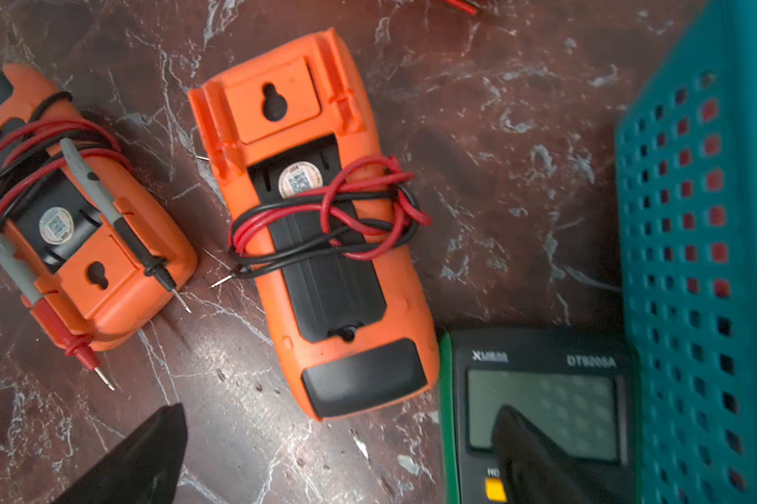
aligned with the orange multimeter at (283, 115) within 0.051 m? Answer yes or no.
no
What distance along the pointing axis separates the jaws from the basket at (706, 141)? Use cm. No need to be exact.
Estimated 4 cm.
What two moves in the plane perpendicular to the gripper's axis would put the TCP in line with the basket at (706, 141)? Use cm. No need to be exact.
You'd move 12 cm to the right and 7 cm up.
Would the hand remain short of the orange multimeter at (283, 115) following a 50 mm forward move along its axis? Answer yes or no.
yes
